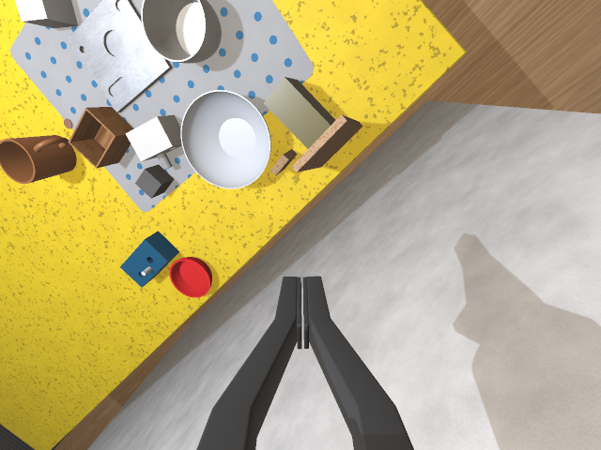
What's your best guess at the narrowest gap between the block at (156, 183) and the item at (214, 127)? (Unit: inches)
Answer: 3.2
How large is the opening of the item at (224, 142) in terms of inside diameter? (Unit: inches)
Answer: 5.7
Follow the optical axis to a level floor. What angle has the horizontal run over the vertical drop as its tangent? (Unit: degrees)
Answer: 26
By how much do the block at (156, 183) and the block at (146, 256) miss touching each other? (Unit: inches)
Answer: 3.5
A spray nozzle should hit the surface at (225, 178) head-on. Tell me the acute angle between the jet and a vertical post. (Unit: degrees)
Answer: 55
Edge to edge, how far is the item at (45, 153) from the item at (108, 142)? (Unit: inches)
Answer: 1.0
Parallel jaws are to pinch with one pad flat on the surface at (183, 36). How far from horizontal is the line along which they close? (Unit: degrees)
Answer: 90
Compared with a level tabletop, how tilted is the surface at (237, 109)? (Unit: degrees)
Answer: 41
